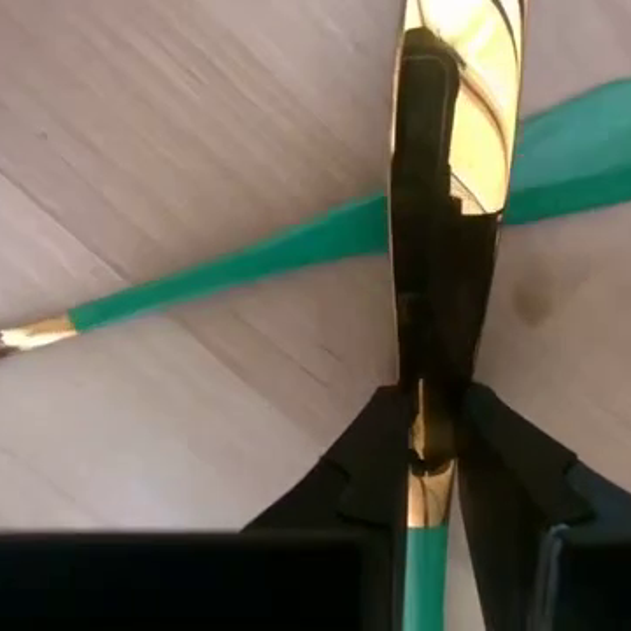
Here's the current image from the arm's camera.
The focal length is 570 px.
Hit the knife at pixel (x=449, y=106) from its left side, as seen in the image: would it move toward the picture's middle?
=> no
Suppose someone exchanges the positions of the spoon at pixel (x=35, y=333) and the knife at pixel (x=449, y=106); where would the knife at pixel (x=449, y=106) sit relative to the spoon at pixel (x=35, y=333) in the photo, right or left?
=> left
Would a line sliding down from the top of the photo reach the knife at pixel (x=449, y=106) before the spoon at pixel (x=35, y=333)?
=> yes
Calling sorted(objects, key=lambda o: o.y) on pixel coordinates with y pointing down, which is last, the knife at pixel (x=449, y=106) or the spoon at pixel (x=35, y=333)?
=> the spoon
